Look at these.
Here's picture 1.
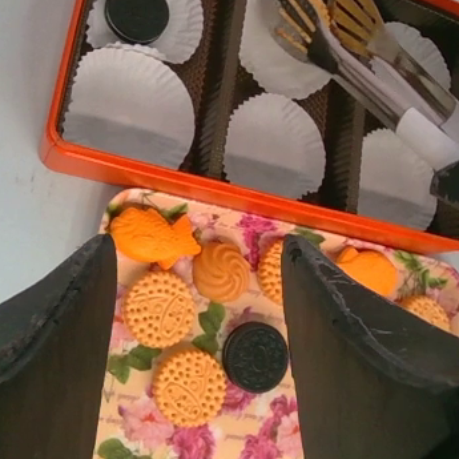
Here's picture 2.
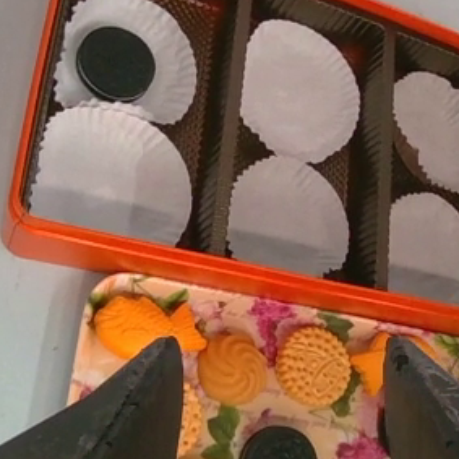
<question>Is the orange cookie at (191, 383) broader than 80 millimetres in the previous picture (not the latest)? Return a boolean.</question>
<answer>False</answer>
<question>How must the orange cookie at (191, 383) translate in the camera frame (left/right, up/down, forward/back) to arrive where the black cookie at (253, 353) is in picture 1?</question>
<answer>42 millimetres to the right; 13 millimetres up; 20 millimetres forward</answer>
